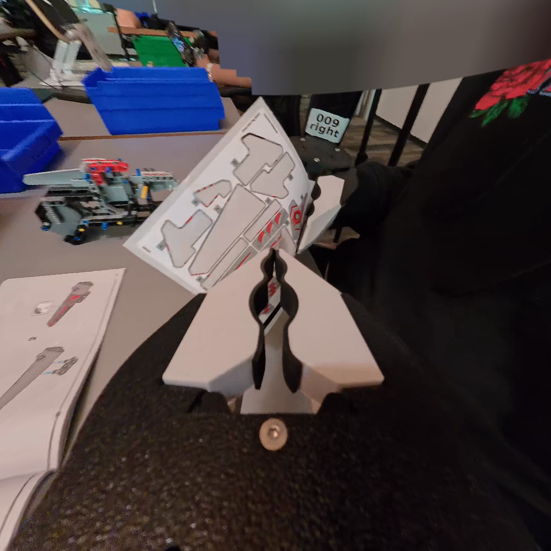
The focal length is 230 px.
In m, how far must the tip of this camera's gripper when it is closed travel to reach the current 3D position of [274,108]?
1.087

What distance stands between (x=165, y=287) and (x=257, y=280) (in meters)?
0.203

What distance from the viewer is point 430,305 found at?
0.213 meters

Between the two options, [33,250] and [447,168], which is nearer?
[447,168]

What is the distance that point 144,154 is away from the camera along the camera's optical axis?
1.644 feet

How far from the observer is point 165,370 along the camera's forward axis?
67 mm

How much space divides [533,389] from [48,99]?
4.114ft

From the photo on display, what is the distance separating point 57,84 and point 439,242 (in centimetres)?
131.2

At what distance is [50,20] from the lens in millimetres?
721

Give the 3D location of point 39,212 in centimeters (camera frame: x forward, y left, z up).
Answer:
(27.6, 28.1, 7.5)

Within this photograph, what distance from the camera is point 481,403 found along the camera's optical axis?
173 mm

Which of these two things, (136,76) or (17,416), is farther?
(136,76)

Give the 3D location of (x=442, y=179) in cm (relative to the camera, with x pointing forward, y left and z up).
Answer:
(23.1, -16.7, 9.6)

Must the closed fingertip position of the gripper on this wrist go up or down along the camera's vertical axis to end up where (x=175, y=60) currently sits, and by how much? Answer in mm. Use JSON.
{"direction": "up", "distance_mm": 1128}

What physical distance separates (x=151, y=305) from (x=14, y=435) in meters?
0.129

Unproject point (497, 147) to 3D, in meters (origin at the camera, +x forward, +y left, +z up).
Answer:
(0.189, -0.182, 0.105)

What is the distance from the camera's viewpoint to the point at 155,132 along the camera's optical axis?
1.933 ft

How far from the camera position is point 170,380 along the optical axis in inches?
2.55

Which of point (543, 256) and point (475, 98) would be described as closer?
point (543, 256)

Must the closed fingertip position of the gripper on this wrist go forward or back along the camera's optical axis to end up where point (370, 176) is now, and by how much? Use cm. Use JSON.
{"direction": "forward", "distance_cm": 16.9}

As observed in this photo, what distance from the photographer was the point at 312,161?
0.231 metres

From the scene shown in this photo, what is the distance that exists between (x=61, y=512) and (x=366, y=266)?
292mm

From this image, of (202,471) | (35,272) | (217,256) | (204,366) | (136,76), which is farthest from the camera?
(136,76)

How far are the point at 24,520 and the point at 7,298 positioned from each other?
0.715 feet

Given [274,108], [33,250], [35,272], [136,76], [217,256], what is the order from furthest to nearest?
[274,108]
[136,76]
[33,250]
[35,272]
[217,256]

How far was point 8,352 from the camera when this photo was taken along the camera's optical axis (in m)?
0.209

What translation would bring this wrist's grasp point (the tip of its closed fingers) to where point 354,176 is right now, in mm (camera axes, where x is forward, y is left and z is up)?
(82, -80, 86)
